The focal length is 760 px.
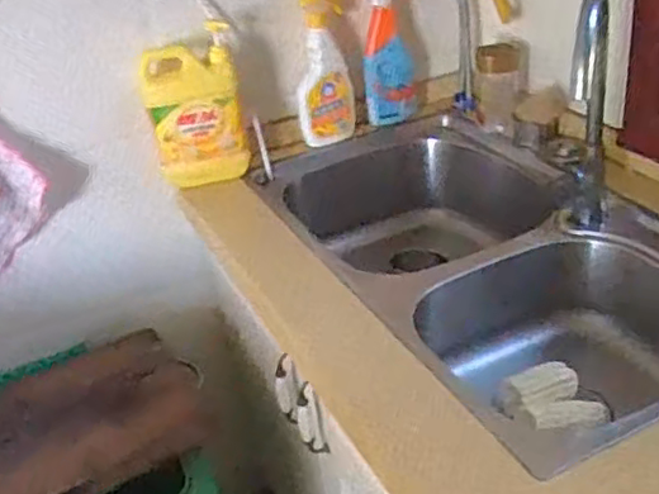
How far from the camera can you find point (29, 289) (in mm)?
1259

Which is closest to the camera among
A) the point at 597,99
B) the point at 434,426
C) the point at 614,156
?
the point at 434,426

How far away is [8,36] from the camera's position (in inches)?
43.40

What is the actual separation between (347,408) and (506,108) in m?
0.716

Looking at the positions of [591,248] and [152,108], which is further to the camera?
[152,108]

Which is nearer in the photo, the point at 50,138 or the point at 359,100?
the point at 50,138

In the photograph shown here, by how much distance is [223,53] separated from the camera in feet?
3.846

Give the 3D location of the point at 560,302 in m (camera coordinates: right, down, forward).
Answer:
(0.310, 0.074, 1.020)

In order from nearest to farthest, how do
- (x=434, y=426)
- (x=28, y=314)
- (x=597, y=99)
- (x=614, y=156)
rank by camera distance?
(x=434, y=426), (x=597, y=99), (x=614, y=156), (x=28, y=314)

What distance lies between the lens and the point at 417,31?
134.0 cm

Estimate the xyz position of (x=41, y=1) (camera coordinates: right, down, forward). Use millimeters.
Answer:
(-419, -356, 1102)

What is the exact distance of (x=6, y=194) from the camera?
45.52 inches

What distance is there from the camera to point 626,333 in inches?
39.06

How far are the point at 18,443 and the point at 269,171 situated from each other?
569mm

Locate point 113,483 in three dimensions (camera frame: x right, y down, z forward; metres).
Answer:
(-0.302, 0.330, 1.071)

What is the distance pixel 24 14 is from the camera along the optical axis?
3.613 ft

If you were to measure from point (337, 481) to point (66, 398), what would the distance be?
1.533ft

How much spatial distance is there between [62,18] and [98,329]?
0.528 metres

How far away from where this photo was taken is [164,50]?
1163mm

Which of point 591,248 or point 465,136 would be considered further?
point 465,136

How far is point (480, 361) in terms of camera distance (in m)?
1.002

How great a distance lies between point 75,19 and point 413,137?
61.0 centimetres

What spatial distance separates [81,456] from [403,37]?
872 mm
